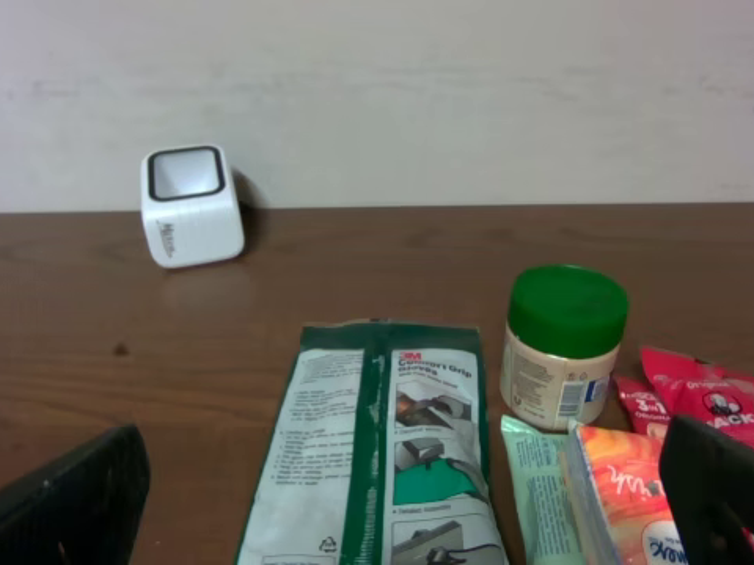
how far left-right is the packet at x=643, y=405 relative to the hand
(in inches)
For the packet at x=643, y=405: 6.0 inches right.
Which ways, and how much each, should the gripper shift so its fingertips land on the green-and-white package at x=371, y=496? (in inches)
About 0.5 inches left, 5.4 inches down and 4.7 inches forward.
would 4 inches of forward travel leave the gripper short of the packet at x=643, y=405
Reply YES or NO.
YES
Side of the green-lidded jar with respect to the end effector: left or right?
Should be right.
How far back from the lens is the green-lidded jar? (in inches)
Its depth is about 10.9 inches.
